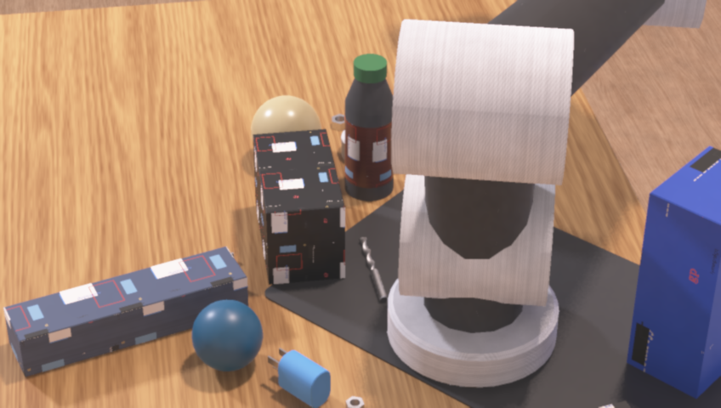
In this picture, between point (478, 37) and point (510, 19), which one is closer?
point (478, 37)

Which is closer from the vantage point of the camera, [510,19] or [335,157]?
[510,19]

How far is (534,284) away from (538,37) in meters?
0.232

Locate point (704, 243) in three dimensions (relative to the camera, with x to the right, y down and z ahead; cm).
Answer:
(25.3, 2.9, 116.6)

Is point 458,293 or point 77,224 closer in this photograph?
point 458,293

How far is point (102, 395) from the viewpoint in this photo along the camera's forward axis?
1246 millimetres

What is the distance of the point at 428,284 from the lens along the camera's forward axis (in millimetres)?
1218

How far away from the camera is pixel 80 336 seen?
1265mm

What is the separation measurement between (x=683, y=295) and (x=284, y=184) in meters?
0.352

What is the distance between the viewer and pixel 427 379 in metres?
1.260

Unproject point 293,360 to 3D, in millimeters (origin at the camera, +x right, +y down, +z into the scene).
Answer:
(-52, 122, 1231)

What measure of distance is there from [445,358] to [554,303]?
0.361 feet

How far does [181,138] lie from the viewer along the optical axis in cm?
154.7

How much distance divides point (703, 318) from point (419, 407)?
0.229 metres

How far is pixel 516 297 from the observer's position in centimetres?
121.8

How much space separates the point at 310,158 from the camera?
137.8 cm

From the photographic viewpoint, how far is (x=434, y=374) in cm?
125.1
